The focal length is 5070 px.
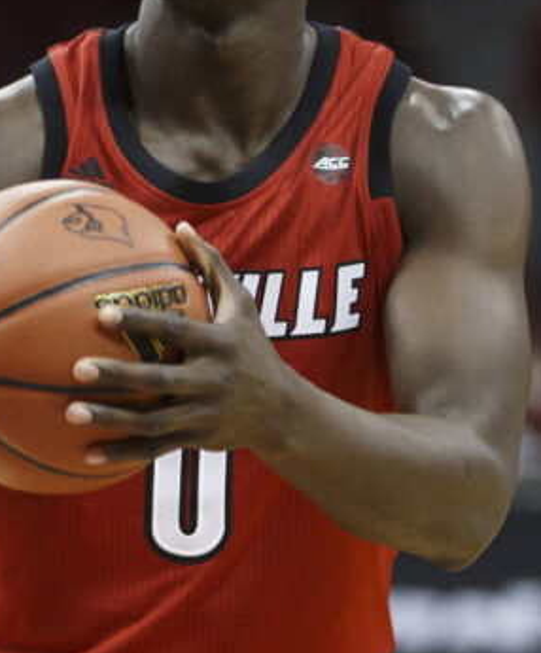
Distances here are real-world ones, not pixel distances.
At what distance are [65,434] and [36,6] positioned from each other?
2760 cm

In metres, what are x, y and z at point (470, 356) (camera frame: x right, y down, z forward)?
(0.27, 0.04, 6.85)

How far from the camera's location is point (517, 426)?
6.92 metres

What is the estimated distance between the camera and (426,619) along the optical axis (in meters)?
22.0

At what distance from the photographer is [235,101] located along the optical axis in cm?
739

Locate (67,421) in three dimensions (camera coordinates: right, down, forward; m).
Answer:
(-0.24, 0.11, 5.96)

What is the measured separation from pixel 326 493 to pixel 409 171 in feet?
3.13

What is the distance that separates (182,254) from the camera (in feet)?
20.6

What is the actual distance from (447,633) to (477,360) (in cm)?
1518

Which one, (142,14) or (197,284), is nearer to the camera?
(197,284)

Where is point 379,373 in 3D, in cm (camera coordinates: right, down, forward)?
(16, 7, 727)

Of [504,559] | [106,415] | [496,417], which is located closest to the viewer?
[106,415]

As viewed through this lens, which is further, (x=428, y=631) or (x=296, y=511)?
(x=428, y=631)

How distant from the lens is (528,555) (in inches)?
862

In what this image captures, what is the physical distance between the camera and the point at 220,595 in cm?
700

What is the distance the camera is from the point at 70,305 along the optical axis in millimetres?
6016

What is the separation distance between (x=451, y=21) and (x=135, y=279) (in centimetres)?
2925

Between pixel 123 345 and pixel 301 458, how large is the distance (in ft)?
1.08

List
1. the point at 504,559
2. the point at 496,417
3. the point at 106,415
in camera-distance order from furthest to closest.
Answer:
1. the point at 504,559
2. the point at 496,417
3. the point at 106,415

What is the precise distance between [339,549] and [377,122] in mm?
630

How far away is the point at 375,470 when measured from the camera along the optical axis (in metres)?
6.36

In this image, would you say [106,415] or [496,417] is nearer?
[106,415]

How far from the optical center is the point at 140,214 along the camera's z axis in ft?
20.8
